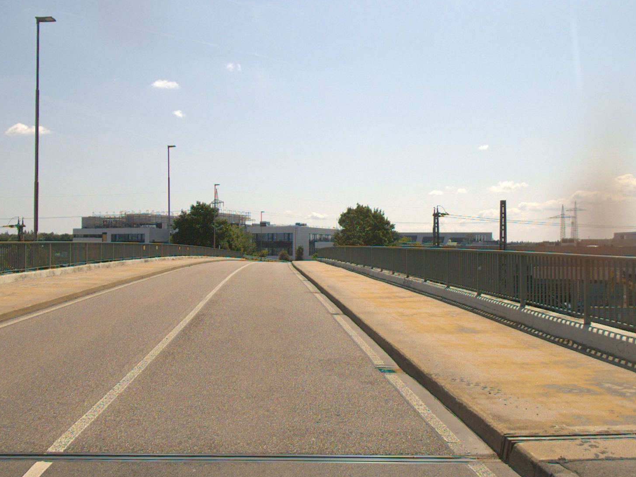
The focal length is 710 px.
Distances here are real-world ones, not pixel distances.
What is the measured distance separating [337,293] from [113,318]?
6.85m

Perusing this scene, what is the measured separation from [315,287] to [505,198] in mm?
35610

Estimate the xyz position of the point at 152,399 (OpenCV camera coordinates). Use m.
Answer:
(-1.61, 1.49, 6.80)

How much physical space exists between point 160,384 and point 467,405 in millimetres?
3151

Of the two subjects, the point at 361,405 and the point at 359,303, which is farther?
the point at 359,303

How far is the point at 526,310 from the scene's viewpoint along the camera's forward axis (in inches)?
467

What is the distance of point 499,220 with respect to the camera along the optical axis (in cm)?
5515

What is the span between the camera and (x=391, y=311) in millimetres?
13888

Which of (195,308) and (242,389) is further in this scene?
(195,308)

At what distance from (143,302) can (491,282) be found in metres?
7.80

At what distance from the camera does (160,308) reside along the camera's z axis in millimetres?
14904

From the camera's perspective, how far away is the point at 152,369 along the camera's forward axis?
8.13 meters

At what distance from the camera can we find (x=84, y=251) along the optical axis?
28.8m

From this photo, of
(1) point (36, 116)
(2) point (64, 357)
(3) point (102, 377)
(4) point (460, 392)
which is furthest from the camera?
(1) point (36, 116)

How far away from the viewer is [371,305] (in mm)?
14908

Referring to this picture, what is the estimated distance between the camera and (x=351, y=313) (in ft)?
47.8

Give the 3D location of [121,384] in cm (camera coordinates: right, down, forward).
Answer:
(-205, 146, 732)

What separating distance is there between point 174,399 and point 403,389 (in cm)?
236

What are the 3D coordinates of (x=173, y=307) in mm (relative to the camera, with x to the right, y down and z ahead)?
(-3174, 1434, 15427)

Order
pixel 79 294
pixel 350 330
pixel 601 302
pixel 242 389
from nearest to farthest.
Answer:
pixel 242 389 < pixel 601 302 < pixel 350 330 < pixel 79 294

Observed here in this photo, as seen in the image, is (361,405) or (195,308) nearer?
(361,405)

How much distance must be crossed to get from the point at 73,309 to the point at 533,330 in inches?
362

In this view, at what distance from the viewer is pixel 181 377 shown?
25.6ft
